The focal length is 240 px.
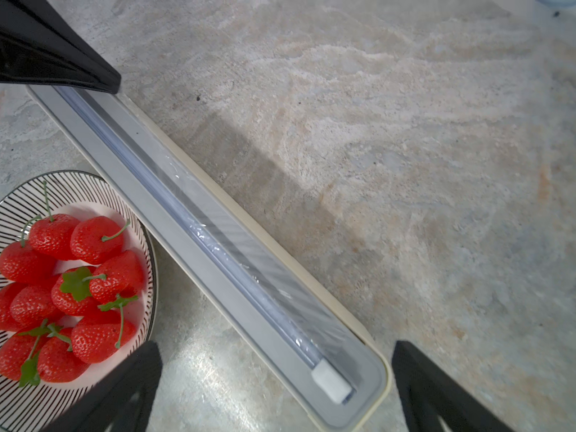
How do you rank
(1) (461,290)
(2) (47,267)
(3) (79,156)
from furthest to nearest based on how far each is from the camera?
(3) (79,156), (2) (47,267), (1) (461,290)

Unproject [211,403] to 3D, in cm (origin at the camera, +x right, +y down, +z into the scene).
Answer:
(-6.6, 15.2, 20.8)

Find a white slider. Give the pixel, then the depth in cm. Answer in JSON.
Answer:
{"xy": [329, 381], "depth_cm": 13.6}

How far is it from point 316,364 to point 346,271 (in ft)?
0.268

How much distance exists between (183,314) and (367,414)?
0.165 m

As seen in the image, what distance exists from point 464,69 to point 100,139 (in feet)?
1.011

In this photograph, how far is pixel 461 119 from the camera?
0.693ft

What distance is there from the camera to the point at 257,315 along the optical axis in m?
0.152

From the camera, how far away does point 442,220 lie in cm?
20.3

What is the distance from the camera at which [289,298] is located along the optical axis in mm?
150

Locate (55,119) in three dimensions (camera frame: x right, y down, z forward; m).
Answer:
(-0.192, -0.074, 0.193)

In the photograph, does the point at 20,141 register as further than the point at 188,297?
Yes

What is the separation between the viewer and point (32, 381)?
0.191m

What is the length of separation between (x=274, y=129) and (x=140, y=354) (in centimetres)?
19.7

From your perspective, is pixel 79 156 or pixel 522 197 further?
pixel 79 156

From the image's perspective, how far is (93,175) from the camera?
0.678 feet

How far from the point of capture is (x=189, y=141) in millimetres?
243

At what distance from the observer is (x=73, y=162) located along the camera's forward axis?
0.844 feet
